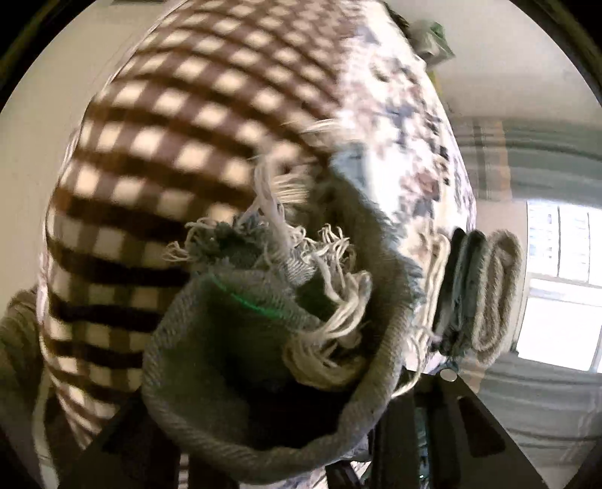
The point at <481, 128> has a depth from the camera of 1.27 m.
